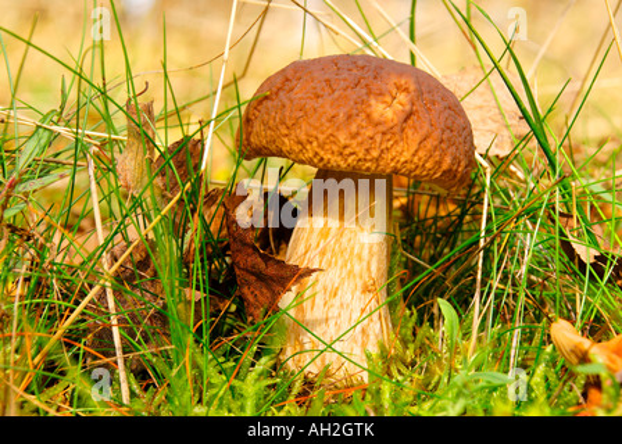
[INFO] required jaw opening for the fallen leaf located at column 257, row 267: 1.2 inches.
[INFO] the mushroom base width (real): 1.7 inches.
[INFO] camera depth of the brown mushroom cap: 9.3 inches.
